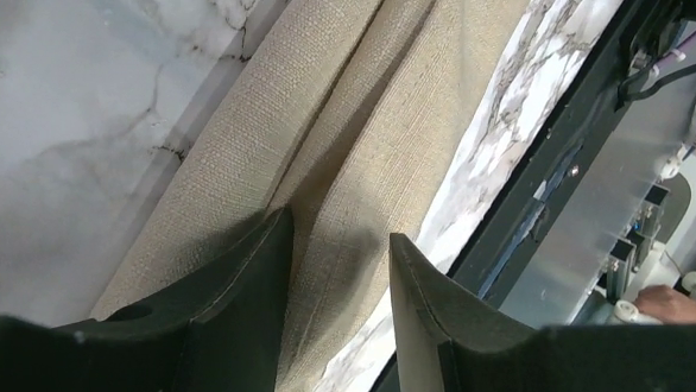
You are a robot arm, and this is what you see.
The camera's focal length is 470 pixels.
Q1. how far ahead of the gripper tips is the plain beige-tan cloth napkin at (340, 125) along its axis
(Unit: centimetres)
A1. 2.4 cm along the approach axis.

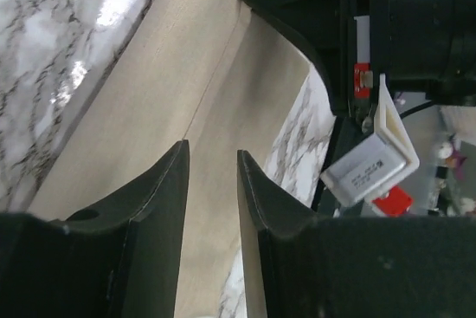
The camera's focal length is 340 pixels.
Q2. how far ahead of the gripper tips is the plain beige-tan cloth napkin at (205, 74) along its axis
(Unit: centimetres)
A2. 9.3 cm along the approach axis.

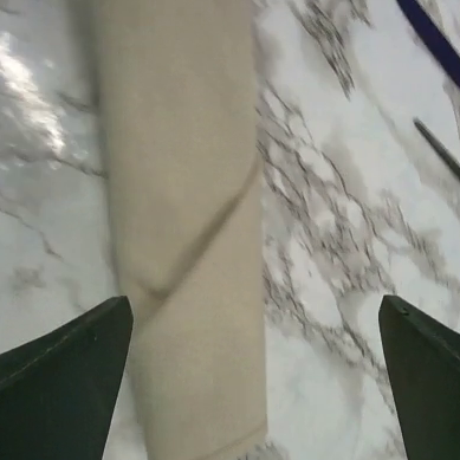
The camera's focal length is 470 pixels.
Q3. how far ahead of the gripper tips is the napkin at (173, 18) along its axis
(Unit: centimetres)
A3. 15.2 cm along the approach axis.

